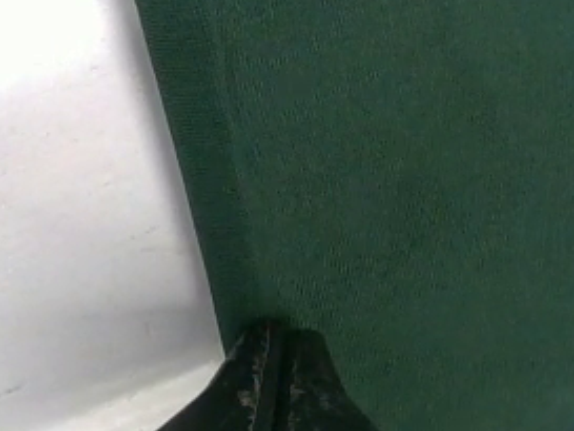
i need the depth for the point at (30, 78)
About 4.9in

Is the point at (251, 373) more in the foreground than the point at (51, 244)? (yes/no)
Yes

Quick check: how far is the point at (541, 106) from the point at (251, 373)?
About 2.8in

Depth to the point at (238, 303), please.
About 5.7in

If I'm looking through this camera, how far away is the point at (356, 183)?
About 5.5in

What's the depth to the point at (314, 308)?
About 5.8in

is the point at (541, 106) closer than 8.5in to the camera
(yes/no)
Yes

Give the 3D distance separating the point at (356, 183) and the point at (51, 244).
About 2.0in

